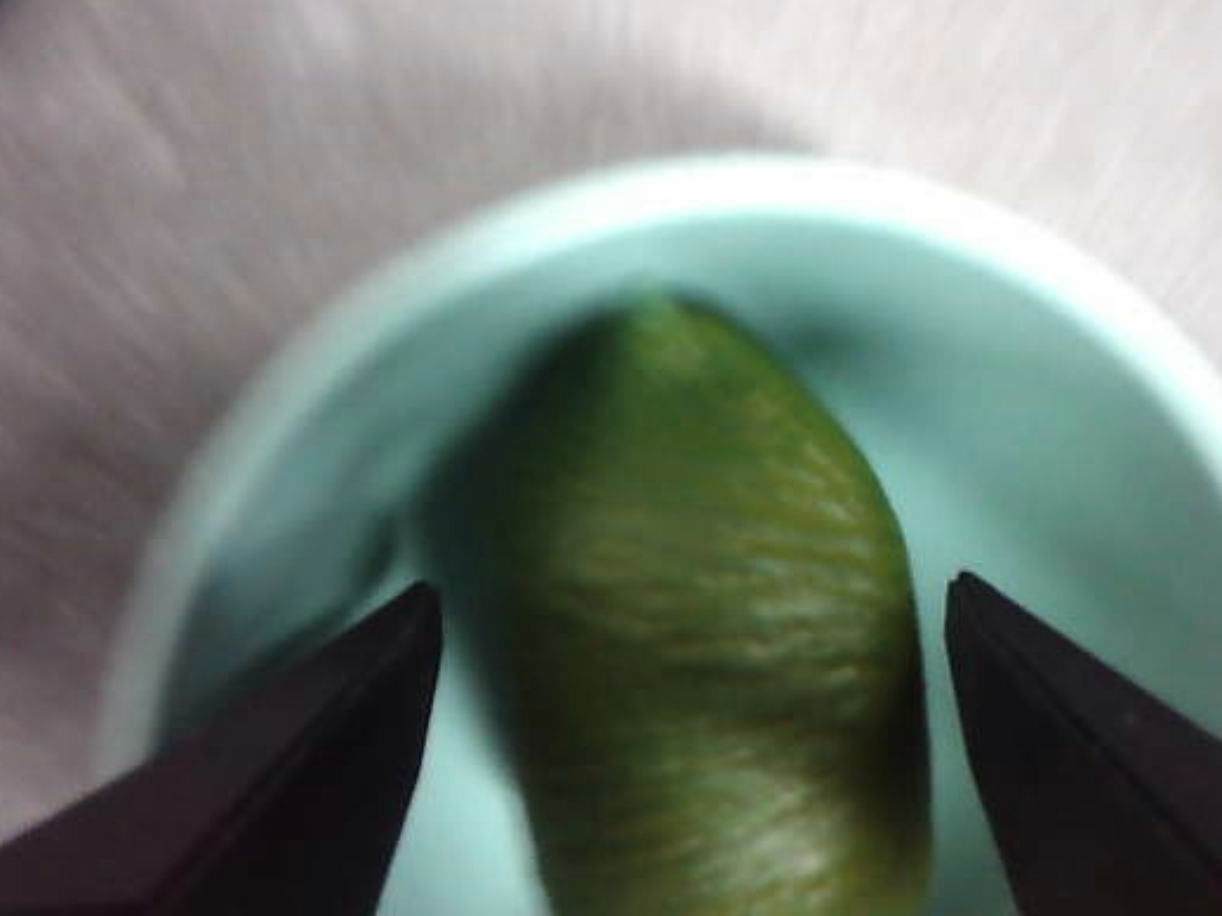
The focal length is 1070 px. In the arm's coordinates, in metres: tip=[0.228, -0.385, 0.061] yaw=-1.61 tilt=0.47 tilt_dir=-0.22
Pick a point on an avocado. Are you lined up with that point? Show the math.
Avocado: at (705, 611)
Going straight down, the gripper lands at: (706, 609)
Gap right in the image ≈ -0.002 m
Gap up in the image ≈ 0.002 m
Image right, in the arm's axes = (cos(yaw), sin(yaw)) = (cos(-1.61), sin(-1.61)) = (-0.039, -0.999)
Image up, in the arm's axes = (-sin(yaw), cos(yaw)) = (0.999, -0.039)
Move = gap right × image right + gap up × image up = -0.002 × (-0.039, -0.999) + 0.002 × (0.999, -0.039) = (0.002, 0.002) m
Goal = tip + move = (0.228, -0.385) + (0.002, 0.002) = (0.230, -0.383) m
Length of the move = √(0.002² + 0.002²) = 0.003 m
Lined up (within 0.02 m)? 0.003 < 0.02, so yes
